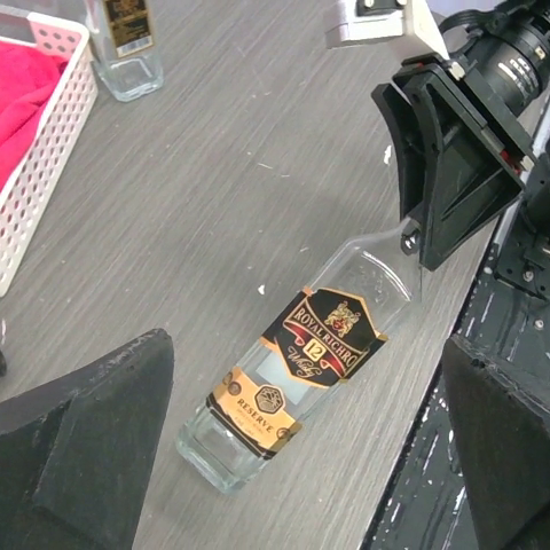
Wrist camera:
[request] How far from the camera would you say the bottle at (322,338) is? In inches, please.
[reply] Roughly 12.8 inches
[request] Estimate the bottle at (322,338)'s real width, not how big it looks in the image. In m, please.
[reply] Roughly 0.060 meters
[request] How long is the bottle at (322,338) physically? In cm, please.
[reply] Roughly 22.5 centimeters
